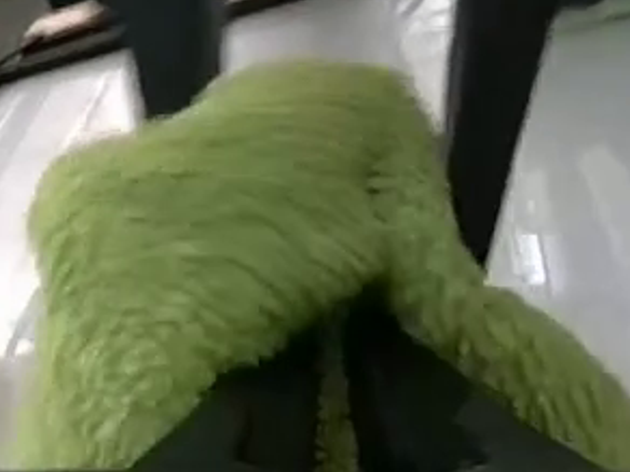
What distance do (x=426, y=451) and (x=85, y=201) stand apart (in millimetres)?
51

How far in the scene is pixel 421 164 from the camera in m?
0.10

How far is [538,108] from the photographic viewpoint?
409mm

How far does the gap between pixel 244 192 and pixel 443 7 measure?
489mm

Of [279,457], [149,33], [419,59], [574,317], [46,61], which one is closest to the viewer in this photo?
[279,457]

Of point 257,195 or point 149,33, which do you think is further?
point 149,33

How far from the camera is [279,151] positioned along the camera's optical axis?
90 mm

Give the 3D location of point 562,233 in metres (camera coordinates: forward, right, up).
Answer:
(0.333, 0.114, 0.001)

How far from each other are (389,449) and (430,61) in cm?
44.1

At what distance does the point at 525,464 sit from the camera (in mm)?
62

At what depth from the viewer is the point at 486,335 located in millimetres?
90

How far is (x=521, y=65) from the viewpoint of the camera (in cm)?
11.1

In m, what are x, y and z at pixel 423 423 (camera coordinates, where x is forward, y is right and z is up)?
(0.069, 0.010, -0.018)

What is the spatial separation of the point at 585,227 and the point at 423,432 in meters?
0.29

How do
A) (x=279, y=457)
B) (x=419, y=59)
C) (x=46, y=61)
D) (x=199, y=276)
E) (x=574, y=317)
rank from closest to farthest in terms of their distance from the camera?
(x=279, y=457) < (x=199, y=276) < (x=574, y=317) < (x=419, y=59) < (x=46, y=61)

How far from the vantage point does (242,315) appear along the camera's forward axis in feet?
0.27

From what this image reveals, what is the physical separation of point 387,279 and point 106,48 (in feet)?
2.17

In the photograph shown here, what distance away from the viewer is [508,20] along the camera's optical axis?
0.11 m

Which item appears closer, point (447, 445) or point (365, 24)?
point (447, 445)

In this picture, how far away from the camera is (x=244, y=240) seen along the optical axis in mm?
85

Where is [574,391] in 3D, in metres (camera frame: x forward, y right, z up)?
(0.090, 0.032, -0.019)

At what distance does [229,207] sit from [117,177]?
0.01 meters

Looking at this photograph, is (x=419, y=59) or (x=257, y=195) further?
(x=419, y=59)
